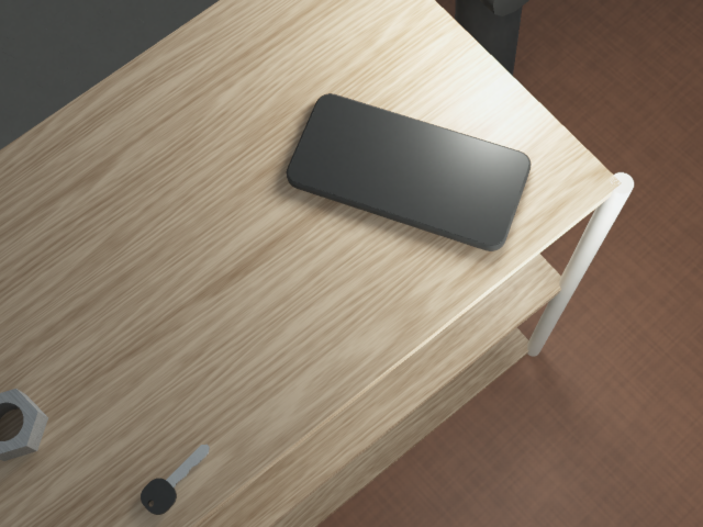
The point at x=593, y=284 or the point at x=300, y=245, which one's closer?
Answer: The point at x=300, y=245
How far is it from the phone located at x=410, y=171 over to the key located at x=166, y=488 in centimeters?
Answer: ~26.7 cm
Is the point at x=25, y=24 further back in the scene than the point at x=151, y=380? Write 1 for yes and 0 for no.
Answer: 1
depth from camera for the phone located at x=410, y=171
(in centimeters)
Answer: ~67.1 cm
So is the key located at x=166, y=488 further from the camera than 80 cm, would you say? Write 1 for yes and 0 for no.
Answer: 0
